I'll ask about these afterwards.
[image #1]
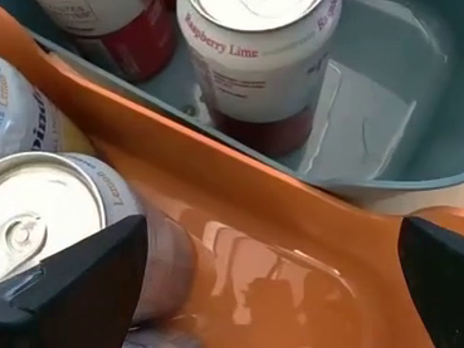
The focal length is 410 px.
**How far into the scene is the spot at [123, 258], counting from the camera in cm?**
9 cm

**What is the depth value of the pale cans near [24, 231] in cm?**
12 cm

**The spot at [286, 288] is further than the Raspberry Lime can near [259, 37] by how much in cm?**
9 cm

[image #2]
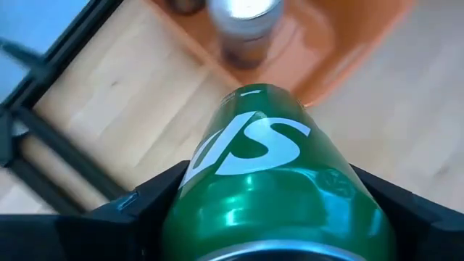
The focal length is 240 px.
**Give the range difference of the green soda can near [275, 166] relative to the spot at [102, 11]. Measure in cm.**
-25 cm

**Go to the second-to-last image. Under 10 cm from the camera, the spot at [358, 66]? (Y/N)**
N

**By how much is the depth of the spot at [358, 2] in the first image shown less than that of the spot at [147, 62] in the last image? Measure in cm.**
4 cm

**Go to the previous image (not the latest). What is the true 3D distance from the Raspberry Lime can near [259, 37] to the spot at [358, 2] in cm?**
17 cm

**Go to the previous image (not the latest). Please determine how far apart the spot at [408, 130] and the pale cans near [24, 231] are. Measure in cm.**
22 cm

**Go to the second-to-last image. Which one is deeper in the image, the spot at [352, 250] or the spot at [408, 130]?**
the spot at [408, 130]

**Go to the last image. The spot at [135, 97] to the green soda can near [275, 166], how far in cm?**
30 cm

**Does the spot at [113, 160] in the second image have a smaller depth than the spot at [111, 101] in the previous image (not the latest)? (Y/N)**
N

